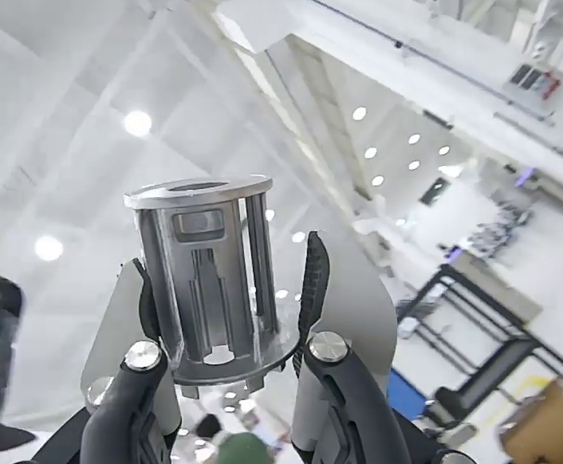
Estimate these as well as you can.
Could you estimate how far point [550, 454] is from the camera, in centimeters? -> 124.1 cm
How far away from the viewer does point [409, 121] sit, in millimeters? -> 5742 mm
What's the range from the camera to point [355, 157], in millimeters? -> 5725 mm
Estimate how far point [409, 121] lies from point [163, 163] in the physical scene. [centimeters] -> 372.7 cm
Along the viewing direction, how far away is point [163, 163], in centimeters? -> 382.4 cm
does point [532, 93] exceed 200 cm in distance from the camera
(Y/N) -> Y
